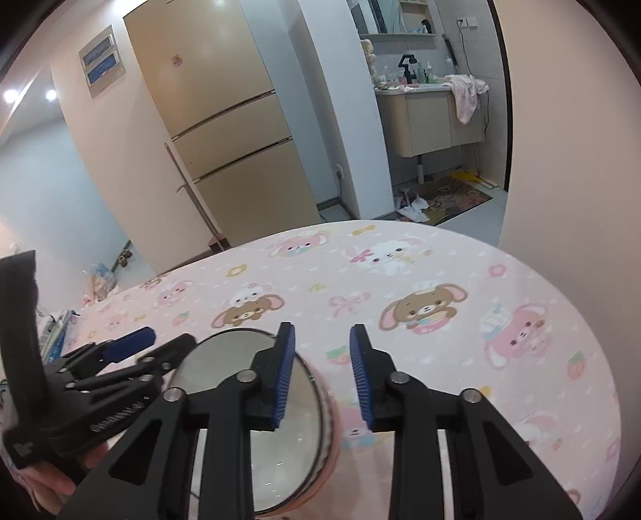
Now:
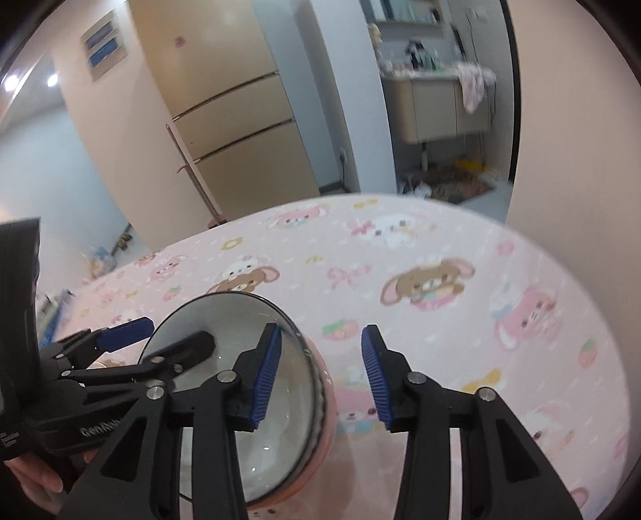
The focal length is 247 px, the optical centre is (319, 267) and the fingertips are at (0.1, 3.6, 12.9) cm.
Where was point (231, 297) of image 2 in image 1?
[248, 334]
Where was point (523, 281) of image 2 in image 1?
[513, 301]
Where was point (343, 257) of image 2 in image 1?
[344, 284]
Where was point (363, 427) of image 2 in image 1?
[366, 441]
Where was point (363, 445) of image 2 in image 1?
[367, 458]
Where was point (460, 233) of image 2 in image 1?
[454, 257]
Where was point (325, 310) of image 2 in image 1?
[328, 336]
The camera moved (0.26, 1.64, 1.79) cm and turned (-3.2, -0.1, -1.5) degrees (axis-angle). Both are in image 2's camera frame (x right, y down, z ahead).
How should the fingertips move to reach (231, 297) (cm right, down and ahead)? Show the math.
In image 1: (248, 334)
Lens distortion: too large to triangulate
Depth by eye ≈ 12.7 cm
Right of the camera ≈ -4.8 cm
Down from the camera ≈ 1.7 cm
From the fingertips = (right, down, depth) − fingertips = (-4.8, 1.7, 12.7) − (0.1, 3.6, 12.9) = (-4.9, -1.9, -0.2) cm
Would closing now pinch that exact spot? no
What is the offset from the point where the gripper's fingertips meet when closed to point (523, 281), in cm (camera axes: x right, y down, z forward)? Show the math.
In image 1: (513, 301)
Lens distortion: too large to triangulate
Depth by eye ≈ 17.8 cm
Right of the camera ≈ 19.8 cm
Down from the camera ≈ 1.4 cm
From the fingertips = (right, down, depth) − fingertips = (19.8, 1.4, 17.8) − (0.1, 3.6, 12.9) = (19.7, -2.2, 4.9) cm
Would closing now pinch that exact spot? no
